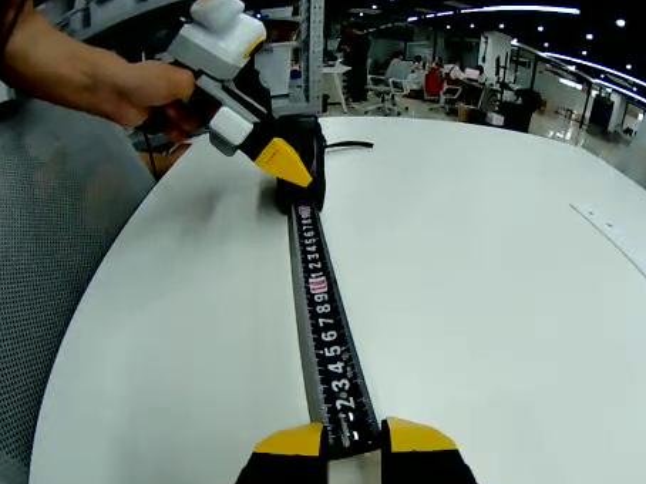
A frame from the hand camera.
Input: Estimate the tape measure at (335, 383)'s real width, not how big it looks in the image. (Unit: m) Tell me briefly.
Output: The tape measure at (335, 383) has a width of 0.028m.
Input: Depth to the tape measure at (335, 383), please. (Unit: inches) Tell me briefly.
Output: In camera coordinates, the tape measure at (335, 383) has a depth of 5.3in.
